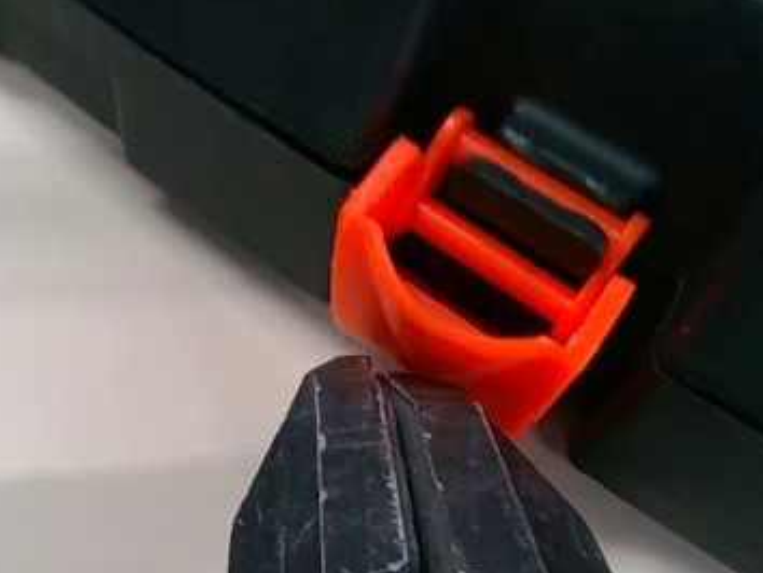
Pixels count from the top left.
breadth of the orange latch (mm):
28
